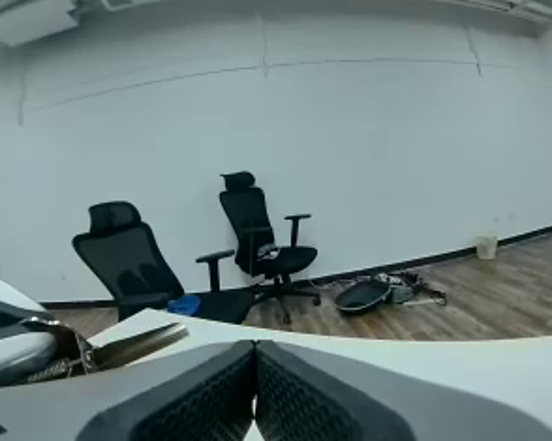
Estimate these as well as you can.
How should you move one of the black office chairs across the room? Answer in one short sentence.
Push it gently by its backrest so it rolls on its wheels, keeping it clear of the clutter on the floor.
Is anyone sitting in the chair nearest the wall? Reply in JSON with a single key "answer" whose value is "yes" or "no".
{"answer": "no"}
Does the camera see the point located at 92,351 from a shorter distance than the surface at 246,235? (yes/no)
yes
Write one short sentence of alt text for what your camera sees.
A robot gripper over a white table faces two black office chairs in front of a plain, pale wall.
what is distance of the surface at 367,196 to the camera
Round it.
2.6 metres
distance camera the surface at 14,241
Round it.
2.3 metres
please estimate depth for the surface at 457,152
Round it.
2.6 metres
